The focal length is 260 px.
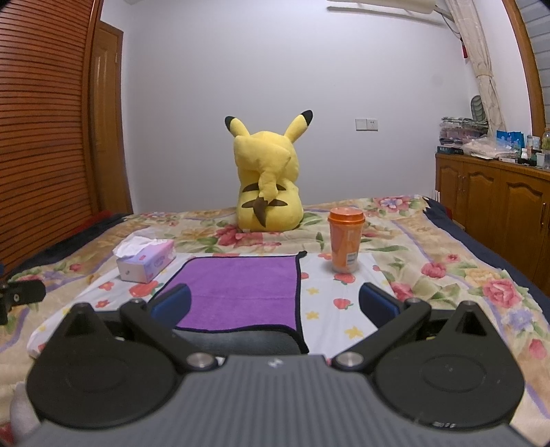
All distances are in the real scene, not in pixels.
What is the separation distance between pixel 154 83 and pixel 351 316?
83.30 inches

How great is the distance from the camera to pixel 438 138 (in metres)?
1.616

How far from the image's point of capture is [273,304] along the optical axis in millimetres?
442

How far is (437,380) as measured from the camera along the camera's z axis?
4.2cm

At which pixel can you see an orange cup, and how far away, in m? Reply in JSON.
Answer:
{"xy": [344, 242], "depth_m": 0.518}

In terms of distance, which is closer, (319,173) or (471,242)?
(471,242)

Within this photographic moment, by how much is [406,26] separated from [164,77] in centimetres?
198.8

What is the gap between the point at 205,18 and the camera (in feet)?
4.795

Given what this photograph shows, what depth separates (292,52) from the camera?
60.70 inches

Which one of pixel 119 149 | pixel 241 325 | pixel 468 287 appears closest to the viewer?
pixel 241 325

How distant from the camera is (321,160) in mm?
1776

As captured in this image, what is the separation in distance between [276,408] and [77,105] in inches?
49.29

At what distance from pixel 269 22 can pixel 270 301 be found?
6.411 feet

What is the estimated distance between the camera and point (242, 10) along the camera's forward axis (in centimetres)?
143.8

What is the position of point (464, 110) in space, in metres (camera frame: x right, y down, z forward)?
(1.535, -0.947, 1.498)

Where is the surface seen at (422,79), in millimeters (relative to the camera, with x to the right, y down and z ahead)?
(1127, -1135, 1490)

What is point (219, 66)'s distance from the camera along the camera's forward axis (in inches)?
62.84

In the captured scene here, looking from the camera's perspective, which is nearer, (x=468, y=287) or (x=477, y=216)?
(x=468, y=287)
